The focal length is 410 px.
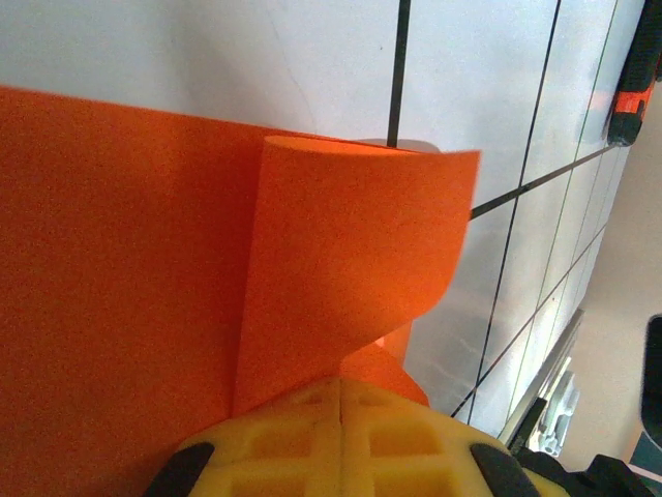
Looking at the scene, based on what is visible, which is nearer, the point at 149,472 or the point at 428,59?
the point at 149,472

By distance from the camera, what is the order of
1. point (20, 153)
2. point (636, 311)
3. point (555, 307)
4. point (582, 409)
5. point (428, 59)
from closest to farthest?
point (20, 153) < point (428, 59) < point (555, 307) < point (636, 311) < point (582, 409)

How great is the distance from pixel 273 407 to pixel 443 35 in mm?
87

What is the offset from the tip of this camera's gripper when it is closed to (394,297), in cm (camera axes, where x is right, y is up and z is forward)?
(1.4, 2.4, 0.0)

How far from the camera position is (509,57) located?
12.3 centimetres

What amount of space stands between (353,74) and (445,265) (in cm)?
6.1

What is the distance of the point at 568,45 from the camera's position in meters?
0.17

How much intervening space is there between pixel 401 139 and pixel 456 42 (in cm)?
3.0

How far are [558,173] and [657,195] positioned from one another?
394mm

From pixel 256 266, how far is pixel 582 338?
2.196ft

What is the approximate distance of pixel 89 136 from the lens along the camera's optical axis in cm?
4.2

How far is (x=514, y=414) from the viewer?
0.34 metres

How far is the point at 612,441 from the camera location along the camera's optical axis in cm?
61.3

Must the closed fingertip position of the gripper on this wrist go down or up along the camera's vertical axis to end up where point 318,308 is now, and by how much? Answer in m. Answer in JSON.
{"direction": "up", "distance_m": 0.024}

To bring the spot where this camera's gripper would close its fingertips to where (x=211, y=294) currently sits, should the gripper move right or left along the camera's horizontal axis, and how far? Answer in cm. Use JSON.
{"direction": "left", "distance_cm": 1.9}

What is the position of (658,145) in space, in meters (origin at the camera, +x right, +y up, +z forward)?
(0.390, 0.125, 0.480)

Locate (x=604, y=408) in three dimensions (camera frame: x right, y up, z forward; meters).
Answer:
(0.412, -0.235, 0.606)

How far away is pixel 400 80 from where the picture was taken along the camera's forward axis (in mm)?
83

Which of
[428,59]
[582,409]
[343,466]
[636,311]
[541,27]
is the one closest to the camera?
[343,466]

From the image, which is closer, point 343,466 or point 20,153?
point 20,153

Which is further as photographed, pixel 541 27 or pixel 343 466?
pixel 541 27

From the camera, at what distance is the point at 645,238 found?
513 millimetres

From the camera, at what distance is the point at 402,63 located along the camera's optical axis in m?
0.08

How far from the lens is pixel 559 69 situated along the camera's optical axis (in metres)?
0.17

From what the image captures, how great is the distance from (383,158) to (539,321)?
0.28 meters

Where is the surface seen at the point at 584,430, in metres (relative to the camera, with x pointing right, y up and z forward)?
(0.401, -0.281, 0.635)

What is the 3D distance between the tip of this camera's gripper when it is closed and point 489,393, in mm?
178
